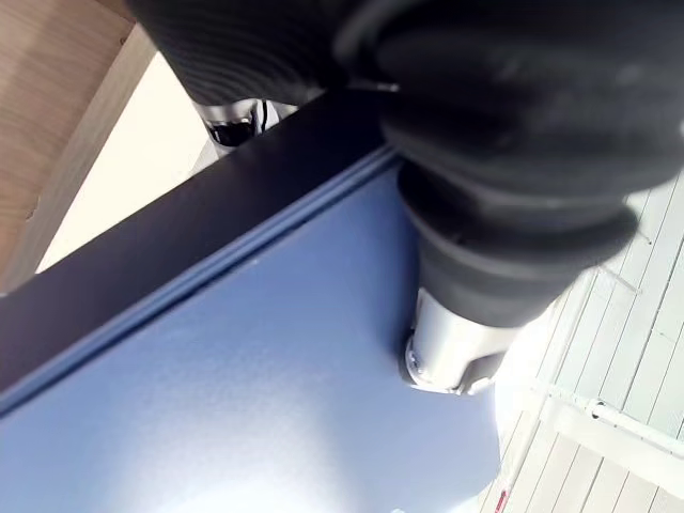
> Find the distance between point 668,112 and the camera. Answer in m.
Around 0.043 metres
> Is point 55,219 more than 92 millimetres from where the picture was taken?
Yes
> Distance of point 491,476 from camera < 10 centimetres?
No
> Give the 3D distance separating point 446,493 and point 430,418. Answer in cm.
Around 6.3 centimetres
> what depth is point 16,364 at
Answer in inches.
Around 3.0 inches
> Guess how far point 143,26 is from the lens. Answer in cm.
Around 6.2 centimetres
